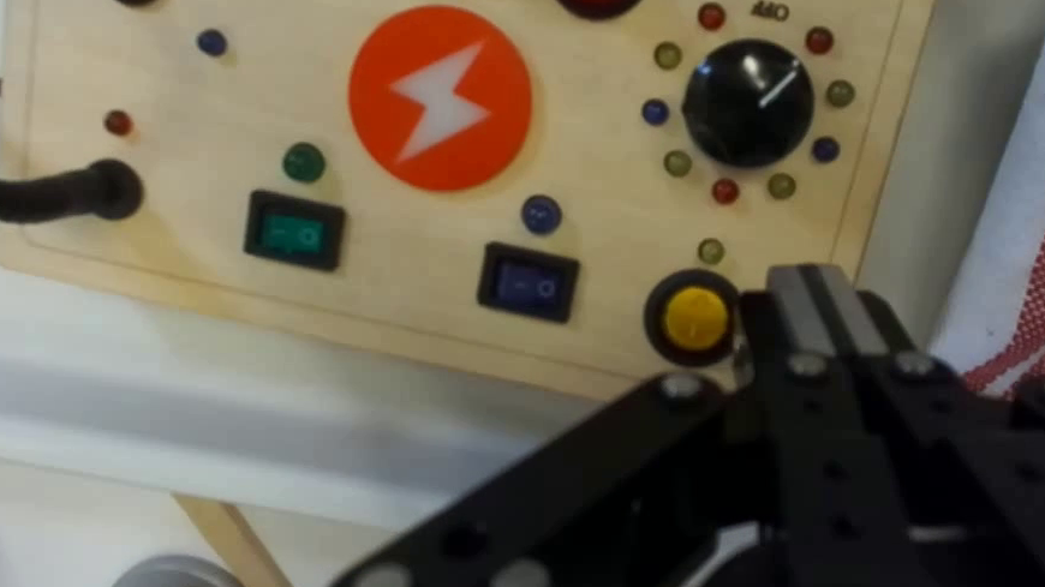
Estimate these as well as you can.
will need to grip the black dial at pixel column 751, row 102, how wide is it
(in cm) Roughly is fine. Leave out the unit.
3

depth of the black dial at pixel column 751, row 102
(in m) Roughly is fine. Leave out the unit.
0.18

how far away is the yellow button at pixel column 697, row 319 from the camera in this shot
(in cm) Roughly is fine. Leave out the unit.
19

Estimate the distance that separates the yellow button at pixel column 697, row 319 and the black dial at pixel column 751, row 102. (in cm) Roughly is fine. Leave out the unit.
5

